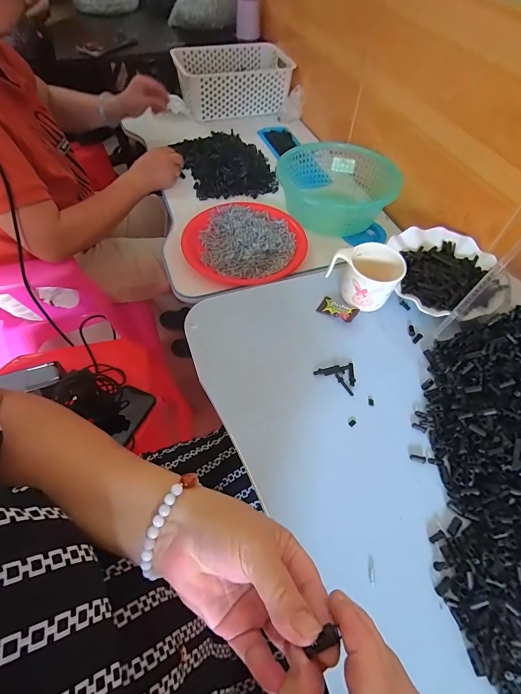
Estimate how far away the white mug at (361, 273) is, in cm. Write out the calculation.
Opposite edges: (386, 244), (345, 303)
Actual size ≈ 10.1 cm
Size in pixels = √((386 − 345)² + (303 − 244)²) = 72 px
Focal length ≈ 350 px
Distance = focal length × actual size ÷ size in pixels = 350 × 10.1 ÷ 72 = 49.1 cm
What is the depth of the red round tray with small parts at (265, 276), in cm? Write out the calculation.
Opposite edges: (180, 244), (307, 244)
Actual size ≈ 24.0 cm
Size in pixels = 307 − 180 = 127 px
Distance = focal length × actual size ÷ size in pixels = 350 × 24.0 ÷ 127 = 66.1 cm
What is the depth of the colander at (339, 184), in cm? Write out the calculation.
Opposite edges: (277, 177), (402, 177)
Actual size ≈ 25.6 cm
Size in pixels = 402 − 277 = 125 px
Distance = focal length × actual size ÷ size in pixels = 350 × 25.6 ÷ 125 = 71.7 cm
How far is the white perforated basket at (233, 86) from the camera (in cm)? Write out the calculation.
Opposite edges: (177, 74), (296, 67)
Actual size ≈ 32.9 cm
Size in pixels = √((296 − 177)² + (74 − 67)²) = 119 px
Distance = focal length × actual size ÷ size in pixels = 350 × 32.9 ÷ 119 = 96.8 cm
